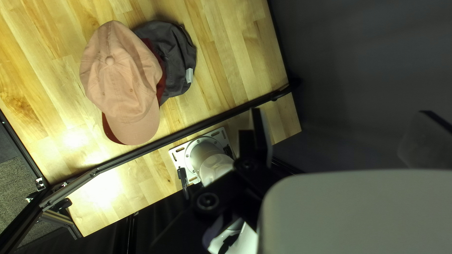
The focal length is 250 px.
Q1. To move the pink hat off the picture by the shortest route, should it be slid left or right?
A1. left

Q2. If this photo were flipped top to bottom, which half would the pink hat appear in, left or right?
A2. left

